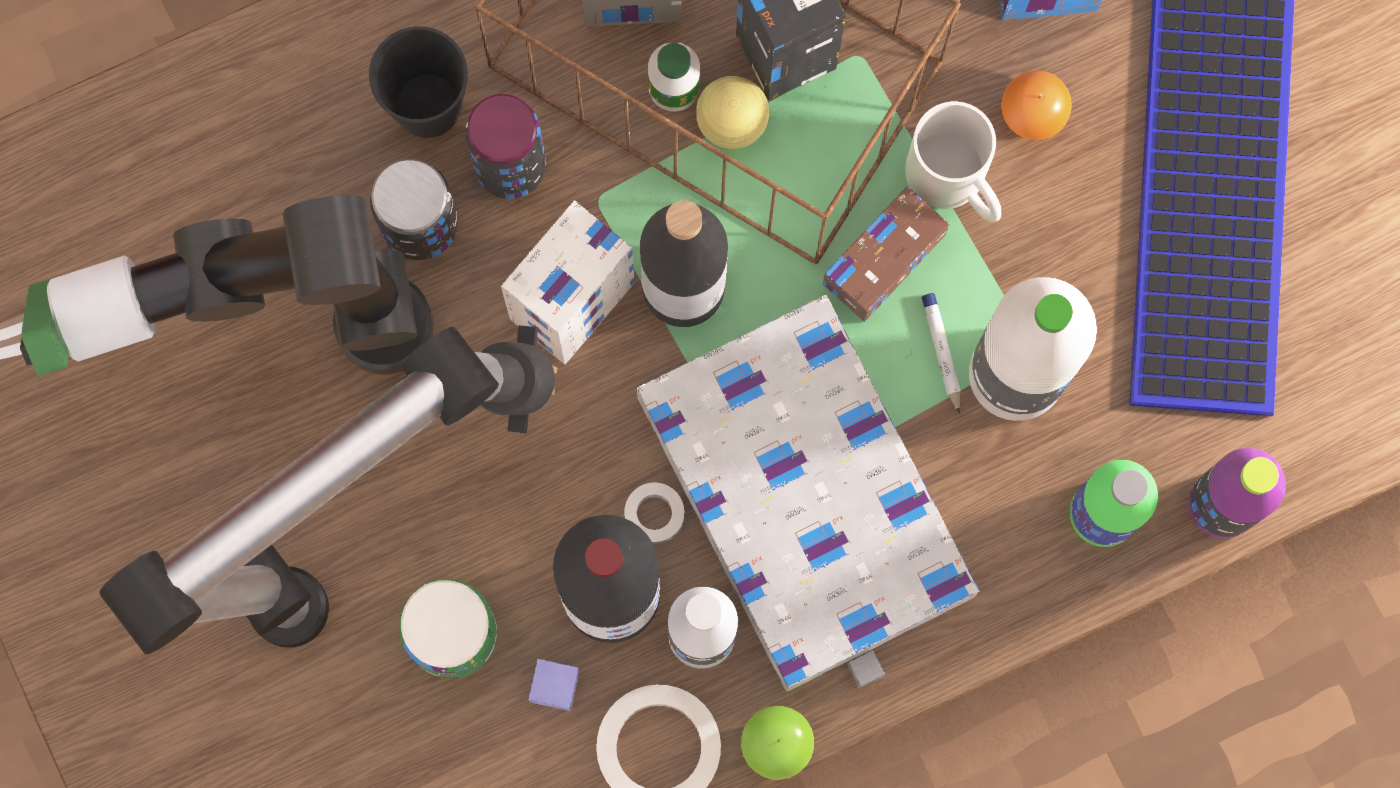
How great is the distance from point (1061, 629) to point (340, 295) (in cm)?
75.3

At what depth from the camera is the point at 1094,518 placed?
9.588 feet

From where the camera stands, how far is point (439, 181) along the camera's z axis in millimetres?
2967

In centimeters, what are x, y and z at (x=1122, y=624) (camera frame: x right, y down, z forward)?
(46.7, 25.5, 371.1)

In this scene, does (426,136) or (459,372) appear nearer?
(459,372)

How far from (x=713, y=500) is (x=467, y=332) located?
0.283 m

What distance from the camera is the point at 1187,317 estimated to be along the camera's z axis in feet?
10.038

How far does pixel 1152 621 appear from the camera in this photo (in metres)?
3.712

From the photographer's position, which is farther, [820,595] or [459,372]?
[820,595]

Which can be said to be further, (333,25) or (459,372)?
(333,25)

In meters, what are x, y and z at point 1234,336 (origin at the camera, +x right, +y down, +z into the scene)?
(0.486, -0.052, 3.054)

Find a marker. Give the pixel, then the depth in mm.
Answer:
[942, 348], 3054 mm

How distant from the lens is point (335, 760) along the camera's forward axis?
300.6 centimetres

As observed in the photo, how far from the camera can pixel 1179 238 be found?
3.068 metres

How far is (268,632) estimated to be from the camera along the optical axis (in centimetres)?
298.8

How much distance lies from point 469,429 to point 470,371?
0.404m

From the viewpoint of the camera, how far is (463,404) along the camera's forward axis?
2.646m

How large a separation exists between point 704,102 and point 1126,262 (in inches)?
16.31

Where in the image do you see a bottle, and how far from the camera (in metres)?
(683, 264), 2.854 metres
